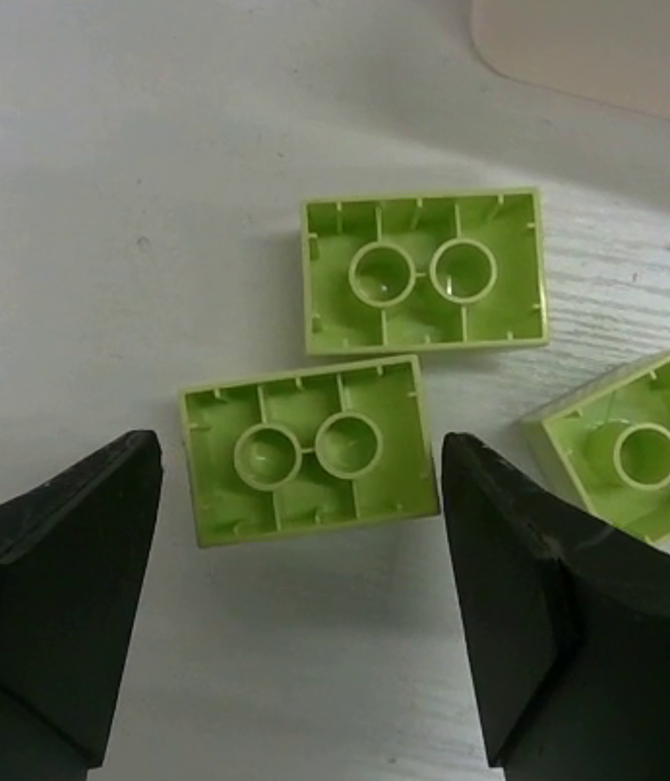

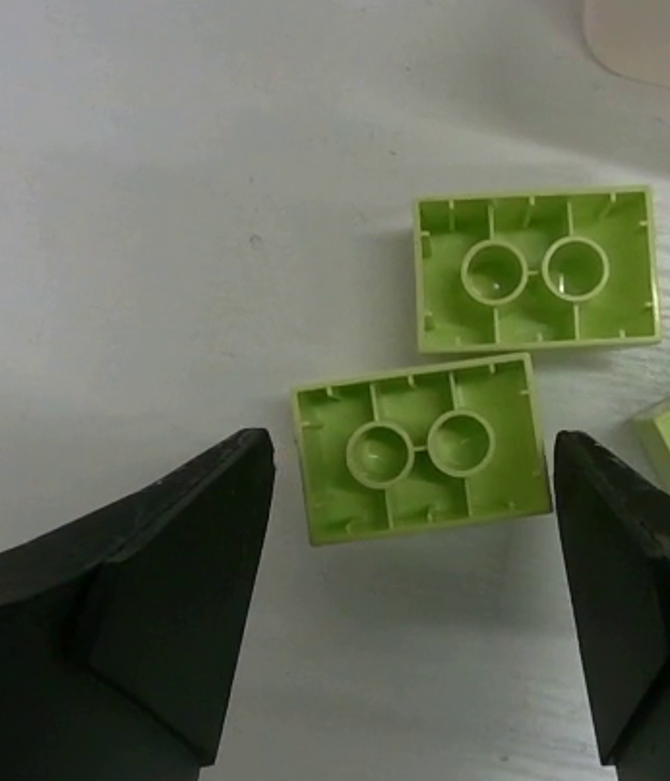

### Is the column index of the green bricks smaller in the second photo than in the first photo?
no

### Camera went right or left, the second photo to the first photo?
right

